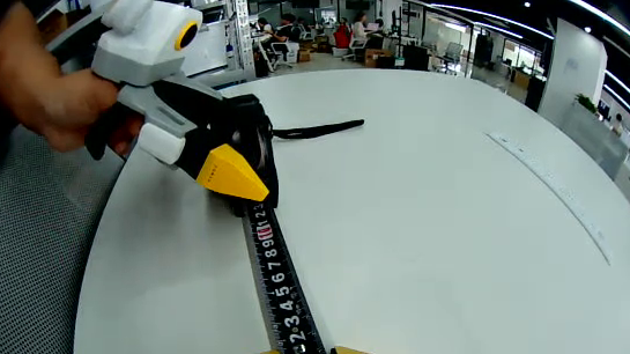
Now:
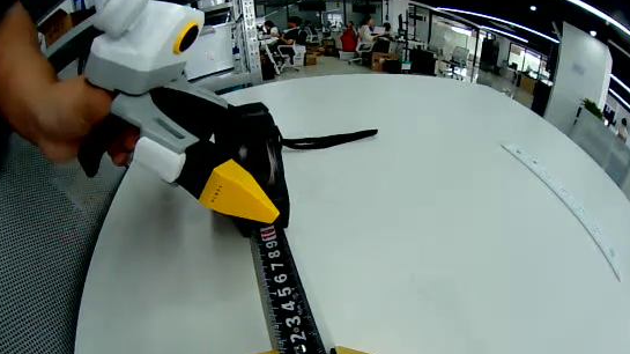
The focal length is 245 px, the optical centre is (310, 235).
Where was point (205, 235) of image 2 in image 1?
[201, 219]
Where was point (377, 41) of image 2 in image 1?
[370, 37]
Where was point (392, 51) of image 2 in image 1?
[386, 47]
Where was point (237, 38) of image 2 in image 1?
[230, 36]
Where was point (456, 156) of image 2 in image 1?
[442, 145]
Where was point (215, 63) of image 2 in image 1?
[209, 60]
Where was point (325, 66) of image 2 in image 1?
[318, 63]
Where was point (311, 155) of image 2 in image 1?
[301, 144]
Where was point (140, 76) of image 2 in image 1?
[144, 70]
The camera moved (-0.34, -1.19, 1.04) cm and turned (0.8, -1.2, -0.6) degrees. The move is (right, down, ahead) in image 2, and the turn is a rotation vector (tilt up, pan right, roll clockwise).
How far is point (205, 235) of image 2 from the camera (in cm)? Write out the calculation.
Match in image 1: (201, 219)
Lens distortion: too large to triangulate
Depth ≈ 18.9 cm
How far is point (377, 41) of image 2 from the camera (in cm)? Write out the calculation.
Match in image 1: (370, 37)
Lens distortion: too large to triangulate
Depth ≈ 329.0 cm
